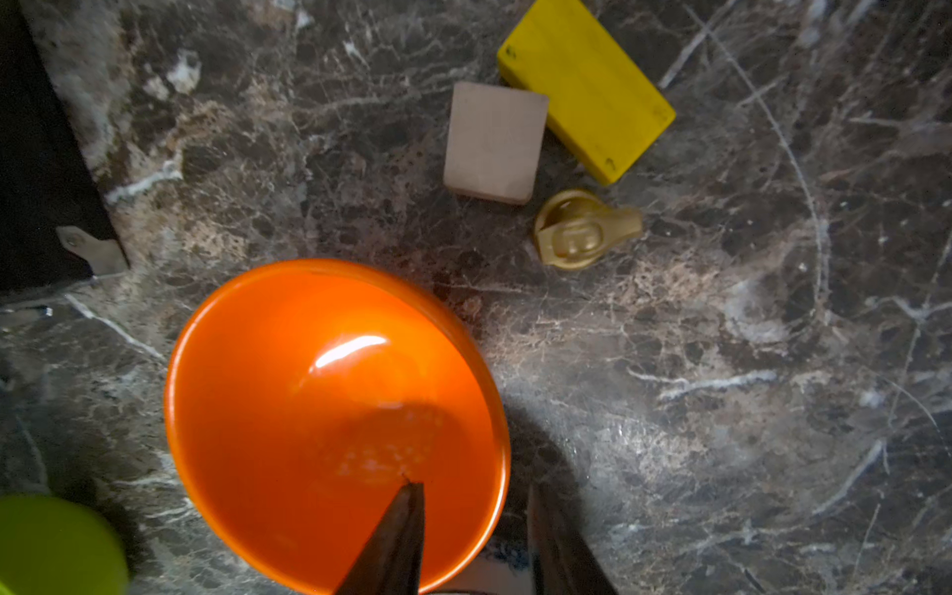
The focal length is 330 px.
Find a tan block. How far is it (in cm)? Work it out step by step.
Location: (494, 144)
Edges: (447, 134), (540, 151)
Span in pixels = √((540 − 447)² + (151 − 134)²) = 95 px
Real span ≈ 3.0 cm
Depth = focal length × real span / span in pixels = 330 × 3.0 / 95 = 10.4 cm
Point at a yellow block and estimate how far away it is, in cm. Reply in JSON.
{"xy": [587, 87], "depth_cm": 11.4}
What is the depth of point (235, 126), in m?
0.144
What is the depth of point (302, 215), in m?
0.149
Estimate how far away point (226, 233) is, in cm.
15.4
